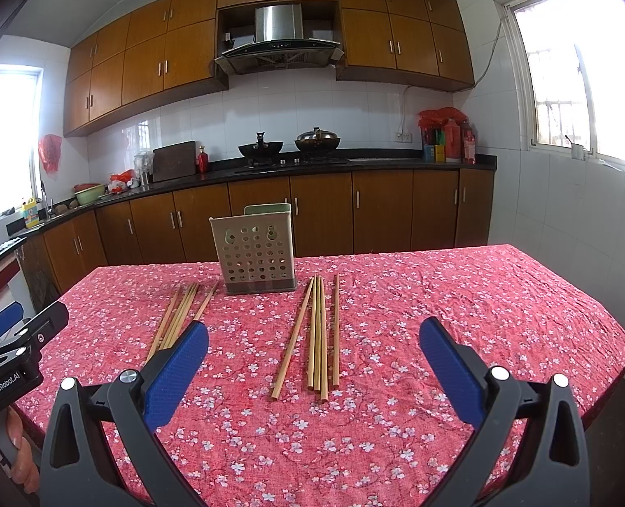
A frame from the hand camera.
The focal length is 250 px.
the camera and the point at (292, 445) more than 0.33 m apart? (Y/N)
N
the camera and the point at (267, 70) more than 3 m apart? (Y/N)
N
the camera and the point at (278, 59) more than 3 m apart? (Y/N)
N
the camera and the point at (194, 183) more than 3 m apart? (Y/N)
N
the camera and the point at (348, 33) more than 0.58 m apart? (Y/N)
Y
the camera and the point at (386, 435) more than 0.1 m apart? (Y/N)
Y
